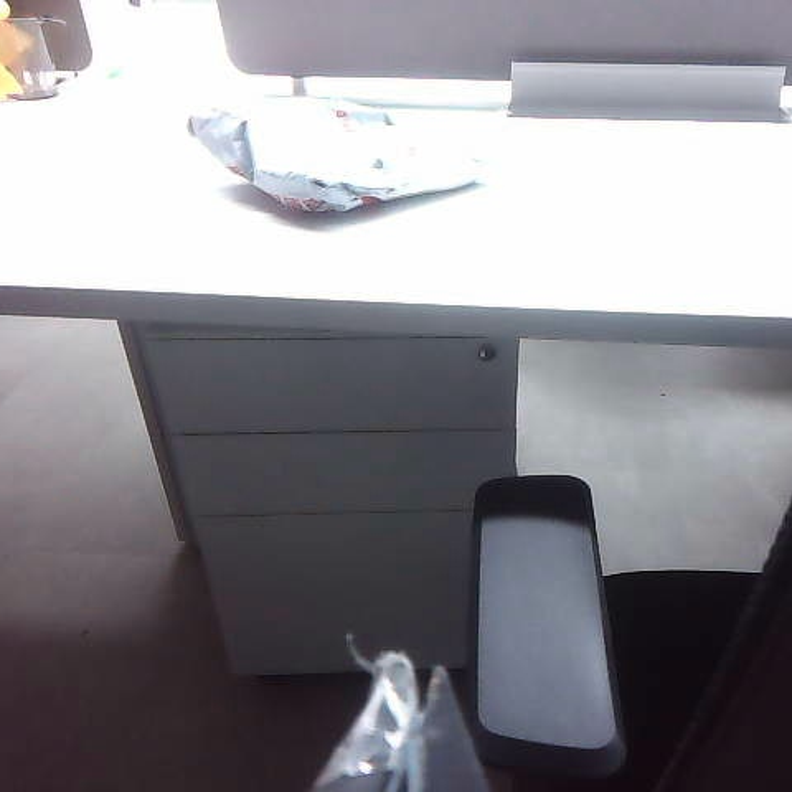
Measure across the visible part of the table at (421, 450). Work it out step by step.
Physical span ≈ 72.2 cm
Opposite edges: (412, 650), (438, 112)
Span in the image = √((438 - 412)² + (650 - 112)²) = 539 px
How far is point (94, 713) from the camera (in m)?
1.013
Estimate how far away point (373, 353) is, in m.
0.784
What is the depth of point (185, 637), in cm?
111.2
